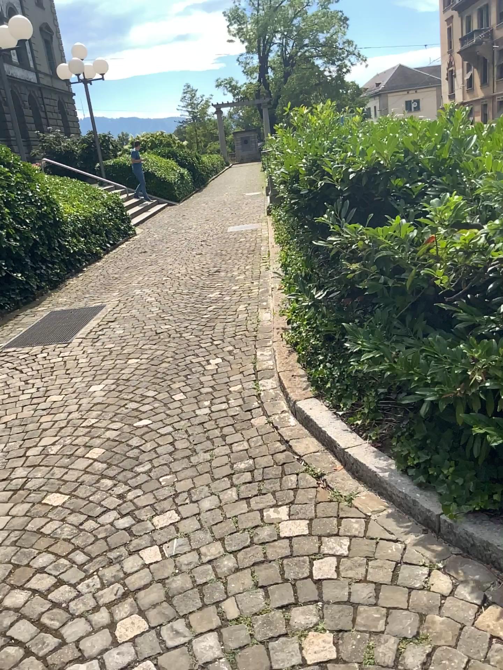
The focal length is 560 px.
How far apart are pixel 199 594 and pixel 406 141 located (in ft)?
6.79

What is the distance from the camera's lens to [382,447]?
8.12 ft

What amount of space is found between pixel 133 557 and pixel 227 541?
1.20ft

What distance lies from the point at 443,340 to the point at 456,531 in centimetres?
68

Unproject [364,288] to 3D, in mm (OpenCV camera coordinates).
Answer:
(551, -193, 2699)

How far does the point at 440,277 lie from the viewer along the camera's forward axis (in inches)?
85.2

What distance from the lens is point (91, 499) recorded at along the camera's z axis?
8.30ft

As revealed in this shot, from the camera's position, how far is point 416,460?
7.36ft

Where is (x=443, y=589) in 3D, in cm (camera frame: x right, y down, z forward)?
(60, 82, 174)

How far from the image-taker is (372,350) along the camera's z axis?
92.9 inches

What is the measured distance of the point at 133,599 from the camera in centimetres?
191

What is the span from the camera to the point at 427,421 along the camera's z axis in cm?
224

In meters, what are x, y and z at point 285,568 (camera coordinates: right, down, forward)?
(0.12, 0.84, 1.95)

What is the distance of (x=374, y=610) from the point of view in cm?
172

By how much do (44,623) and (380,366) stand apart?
5.13ft

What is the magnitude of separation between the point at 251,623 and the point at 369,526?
23.5 inches

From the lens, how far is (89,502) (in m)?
2.51
